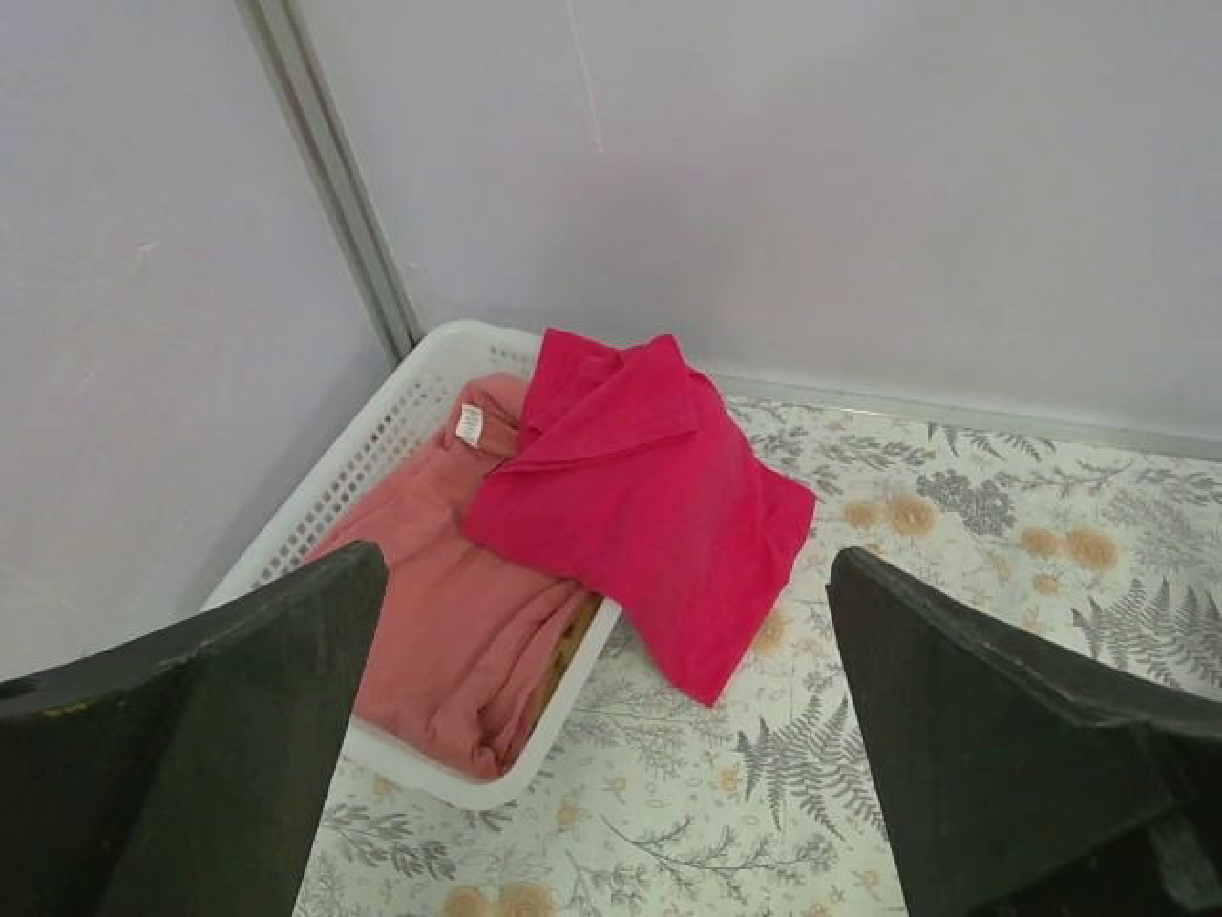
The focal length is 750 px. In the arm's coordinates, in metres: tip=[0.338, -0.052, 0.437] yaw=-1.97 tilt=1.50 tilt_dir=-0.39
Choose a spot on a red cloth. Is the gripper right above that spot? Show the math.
Red cloth: pixel (638, 495)
Where the gripper would land: (622, 865)
Gap right in the image ≈ 0.014 m
Gap up in the image ≈ 0.221 m
Image right, in the arm's axes = (cos(yaw), sin(yaw)) = (cos(-1.97), sin(-1.97)) = (-0.389, -0.921)
Image up, in the arm's axes = (-sin(yaw), cos(yaw)) = (0.921, -0.389)
Move = gap right × image right + gap up × image up = 0.014 × (-0.389, -0.921) + 0.221 × (0.921, -0.389) = (0.198, -0.099) m
New position = tip + move = (0.338, -0.052) + (0.198, -0.099) = (0.536, -0.151) m
Length of the move = √(0.198² + (-0.099)²) = 0.221 m
Lined up (within 0.02 m)? 0.221 ≥ 0.02, so no
